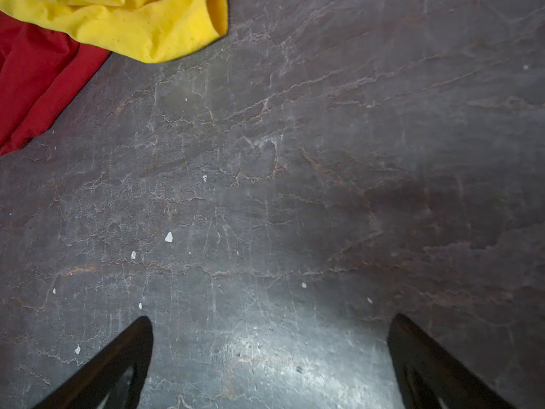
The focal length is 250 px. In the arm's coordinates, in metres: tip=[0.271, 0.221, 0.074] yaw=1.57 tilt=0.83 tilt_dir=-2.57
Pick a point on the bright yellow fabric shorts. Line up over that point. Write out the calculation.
Bright yellow fabric shorts: at (152, 20)
Where the gripper would land: (318, 300)
Offset right in the image ≈ -0.144 m
Offset up in the image ≈ 0.231 m
Image right, in the arm's axes = (cos(yaw), sin(yaw)) = (cos(1.57), sin(1.57)) = (0.001, 1.000)
Image up, in the arm's axes = (-sin(yaw), cos(yaw)) = (-1.000, 0.001)
Move = offset right × image right + offset up × image up = -0.144 × (0.001, 1.000) + 0.231 × (-1.000, 0.001) = (-0.231, -0.144) m
Target = tip + move = (0.271, 0.221) + (-0.231, -0.144) = (0.040, 0.077) m
Length of the move = √((-0.231)² + (-0.144)²) = 0.272 m
Lined up before the move (within 0.02 m)? 0.272 ≥ 0.02, so no
